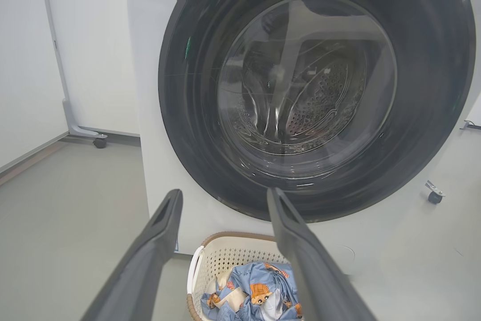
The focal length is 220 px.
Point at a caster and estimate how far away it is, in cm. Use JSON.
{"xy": [98, 141], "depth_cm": 103.1}
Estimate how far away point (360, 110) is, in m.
0.366
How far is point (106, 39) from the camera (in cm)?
81.6
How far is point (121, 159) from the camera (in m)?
0.979
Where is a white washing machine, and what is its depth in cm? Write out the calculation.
Location: (302, 92)
Opposite edges: (140, 136), (448, 136)
Apparent size = 448 - 140 = 308 px
Physical size: about 49.5 cm
Depth = focal length * physical size / apparent size = 220 * 49.5 / 308 = 35.4 cm
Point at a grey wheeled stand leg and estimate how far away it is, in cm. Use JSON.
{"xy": [435, 197], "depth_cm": 87.9}
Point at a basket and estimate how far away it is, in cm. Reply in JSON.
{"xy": [231, 248], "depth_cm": 51.0}
